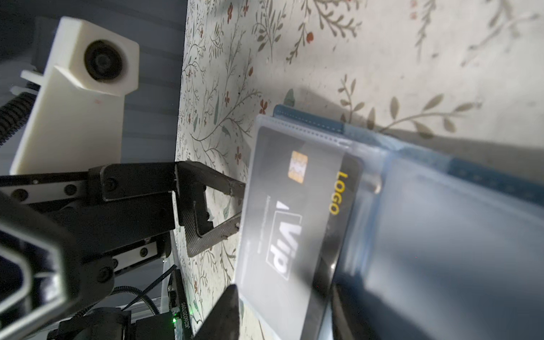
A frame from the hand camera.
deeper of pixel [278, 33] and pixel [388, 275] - Pixel [278, 33]
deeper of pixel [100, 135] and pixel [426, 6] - Pixel [100, 135]
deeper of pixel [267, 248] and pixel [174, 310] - Pixel [174, 310]
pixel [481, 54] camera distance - 5.7 cm
